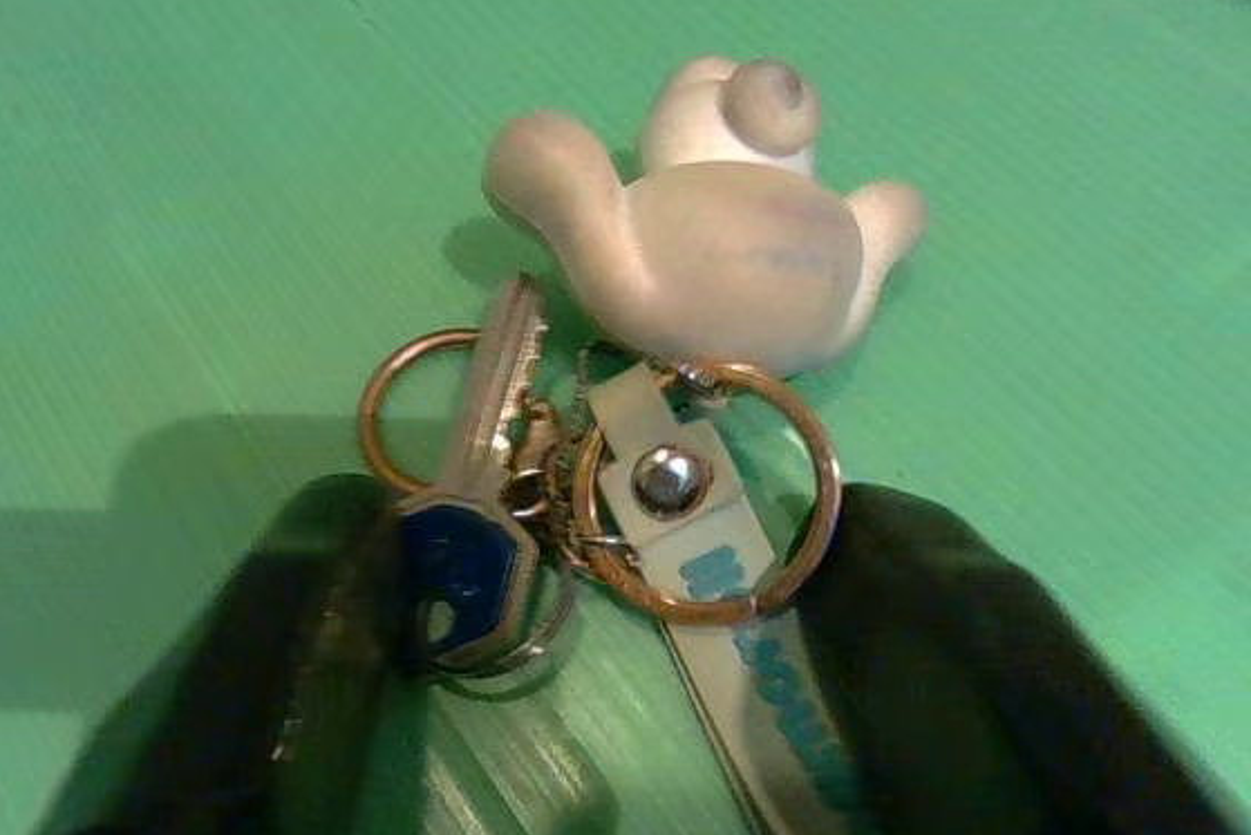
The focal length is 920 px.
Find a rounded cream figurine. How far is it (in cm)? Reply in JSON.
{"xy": [715, 220], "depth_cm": 9.3}
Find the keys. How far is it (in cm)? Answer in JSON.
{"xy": [493, 509], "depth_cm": 9.9}
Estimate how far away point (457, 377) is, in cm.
11.1
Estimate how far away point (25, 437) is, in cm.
10.9
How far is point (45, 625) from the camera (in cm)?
10.0
